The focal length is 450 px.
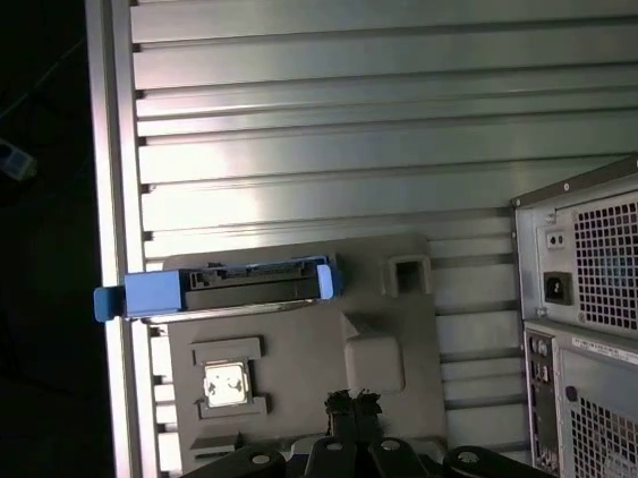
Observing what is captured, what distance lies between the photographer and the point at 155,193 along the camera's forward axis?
0.377 meters

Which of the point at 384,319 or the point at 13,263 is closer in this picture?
the point at 384,319

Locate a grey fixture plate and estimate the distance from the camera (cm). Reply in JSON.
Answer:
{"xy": [396, 321], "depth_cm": 36.5}

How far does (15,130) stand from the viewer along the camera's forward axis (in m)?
1.200

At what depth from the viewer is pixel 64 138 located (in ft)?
3.953

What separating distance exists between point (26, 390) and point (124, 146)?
3.589 ft

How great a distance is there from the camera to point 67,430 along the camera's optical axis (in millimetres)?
1157

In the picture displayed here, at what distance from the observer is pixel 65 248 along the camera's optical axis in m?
1.184

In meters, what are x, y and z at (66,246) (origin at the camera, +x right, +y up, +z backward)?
(-0.665, -0.020, -1.184)

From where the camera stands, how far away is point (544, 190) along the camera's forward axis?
31.9 centimetres

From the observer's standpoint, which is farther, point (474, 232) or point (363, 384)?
point (474, 232)

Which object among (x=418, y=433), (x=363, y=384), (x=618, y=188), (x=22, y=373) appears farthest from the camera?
(x=22, y=373)

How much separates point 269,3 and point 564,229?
30.0 centimetres

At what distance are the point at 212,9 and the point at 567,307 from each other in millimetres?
371

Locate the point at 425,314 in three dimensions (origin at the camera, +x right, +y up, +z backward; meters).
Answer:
(0.088, -0.062, -0.366)

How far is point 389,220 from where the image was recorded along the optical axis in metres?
0.376

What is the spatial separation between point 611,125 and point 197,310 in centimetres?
37.6

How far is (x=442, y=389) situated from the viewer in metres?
0.366

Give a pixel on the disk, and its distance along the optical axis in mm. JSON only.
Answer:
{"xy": [226, 288], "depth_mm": 218}
